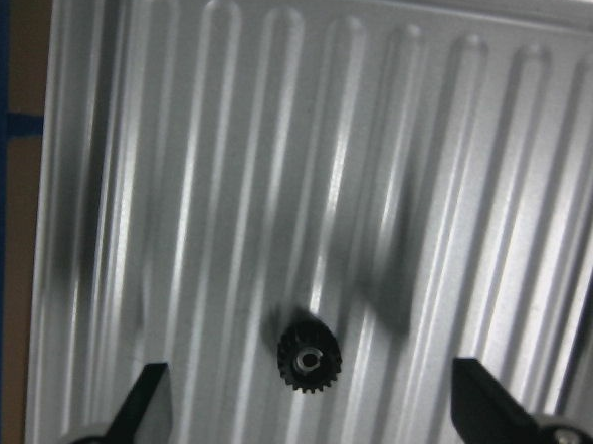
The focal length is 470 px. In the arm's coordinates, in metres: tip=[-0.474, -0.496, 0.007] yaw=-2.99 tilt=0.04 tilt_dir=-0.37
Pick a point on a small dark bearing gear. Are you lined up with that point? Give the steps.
Small dark bearing gear: pixel (310, 361)
Going straight down, the gripper lands at: (307, 371)
Error right in the image ≈ 0.001 m
Error up in the image ≈ 0.004 m
Image right, in the arm's axes = (cos(yaw), sin(yaw)) = (cos(-2.99), sin(-2.99)) = (-0.989, -0.151)
Image up, in the arm's axes = (-sin(yaw), cos(yaw)) = (0.151, -0.989)
Move = error right × image right + error up × image up = 0.001 × (-0.989, -0.151) + 0.004 × (0.151, -0.989) = (0.000, -0.004) m
New position = tip + move = (-0.474, -0.496) + (0.000, -0.004) = (-0.474, -0.500) m
Length of the move = √(0.000² + (-0.004)²) = 0.004 m
Lined up (within 0.02 m)? 0.004 < 0.02, so yes
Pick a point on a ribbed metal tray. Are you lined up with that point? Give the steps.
Ribbed metal tray: pixel (353, 145)
Going straight down, the gripper lands at: (307, 371)
Error right in the image ≈ 0.017 m
Error up in the image ≈ 0.077 m
Image right, in the arm's axes = (cos(yaw), sin(yaw)) = (cos(-2.99), sin(-2.99)) = (-0.989, -0.151)
Image up, in the arm's axes = (-sin(yaw), cos(yaw)) = (0.151, -0.989)
Move = error right × image right + error up × image up = 0.017 × (-0.989, -0.151) + 0.077 × (0.151, -0.989) = (-0.005, -0.079) m
New position = tip + move = (-0.474, -0.496) + (-0.005, -0.079) = (-0.479, -0.575) m
Length of the move = √((-0.005)² + (-0.079)²) = 0.079 m
Lined up (within 0.02 m)? 0.079 ≥ 0.02, so no
